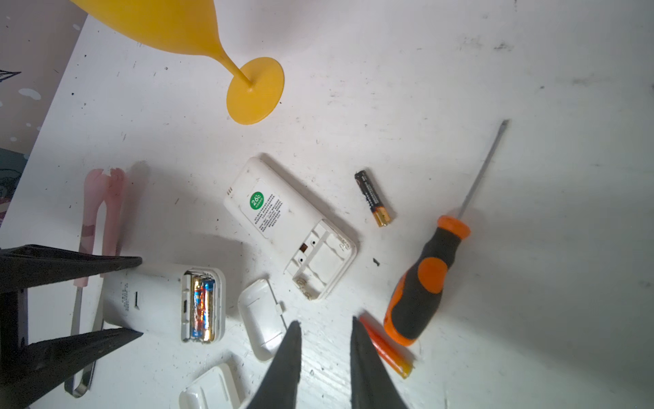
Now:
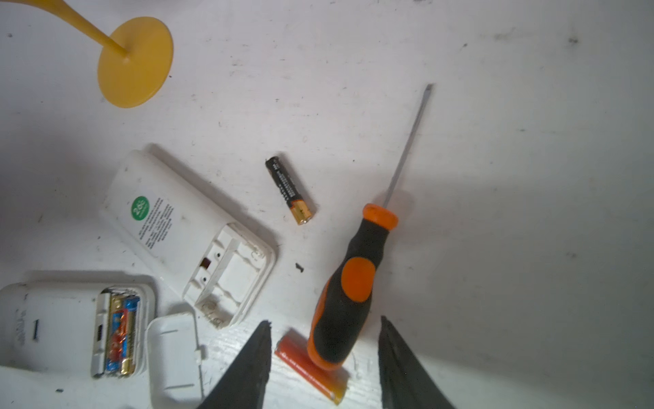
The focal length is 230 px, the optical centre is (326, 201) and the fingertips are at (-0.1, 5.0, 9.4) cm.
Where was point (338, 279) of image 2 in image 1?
[415, 273]
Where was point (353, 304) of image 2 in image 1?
[428, 294]
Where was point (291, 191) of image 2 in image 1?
[375, 198]
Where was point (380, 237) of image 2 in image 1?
[453, 243]
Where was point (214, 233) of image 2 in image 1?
[313, 225]
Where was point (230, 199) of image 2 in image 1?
[322, 200]
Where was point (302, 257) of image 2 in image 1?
[379, 254]
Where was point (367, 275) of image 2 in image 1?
[440, 273]
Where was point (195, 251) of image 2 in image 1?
[297, 237]
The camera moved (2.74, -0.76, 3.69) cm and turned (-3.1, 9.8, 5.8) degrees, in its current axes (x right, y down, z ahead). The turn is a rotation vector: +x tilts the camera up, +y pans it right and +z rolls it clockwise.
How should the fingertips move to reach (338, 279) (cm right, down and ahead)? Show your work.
Same point in image 1: (415, 273)
Lens distortion: small
With the camera's turn undone = (415, 273) rotated by (3.1, -9.8, -5.8) degrees = (377, 249)
Parallax in x = 377 - 338 = 39 px
Pixels from centre = 377 - 326 = 51 px
Depth = (focal length × move right - pixels from centre × move ahead) / parallax = (230 × 2.74 - 51 × 3.69) / 39 = (630.2 - 188.19) / 39 = 442.01 / 39 = 11.3 cm
Right of the camera ≈ 0.6 cm
Down from the camera ≈ 3.6 cm
From the fingertips = (right, down, depth) - fingertips = (0.6, 3.6, 11.3) - (-0.1, 5.0, 9.4) = (0.7, -1.4, 1.9) cm
Between the fingers? no
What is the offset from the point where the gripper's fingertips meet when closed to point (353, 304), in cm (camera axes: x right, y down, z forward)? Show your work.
Same point in image 1: (428, 294)
Lens distortion: small
With the camera's turn undone = (428, 294) rotated by (3.1, -9.8, -5.8) degrees = (390, 267)
Parallax in x = 390 - 353 = 37 px
Pixels from centre = 390 - 326 = 64 px
Depth = (focal length × move right - pixels from centre × move ahead) / parallax = (230 × 2.74 - 64 × 3.69) / 37 = (630.2 - 236.16) / 37 = 394.04 / 37 = 10.6 cm
Right of the camera ≈ 1.2 cm
Down from the camera ≈ 4.5 cm
From the fingertips = (right, down, depth) - fingertips = (1.2, 4.5, 10.6) - (-0.1, 5.0, 9.4) = (1.3, -0.5, 1.2) cm
Between the fingers? maybe
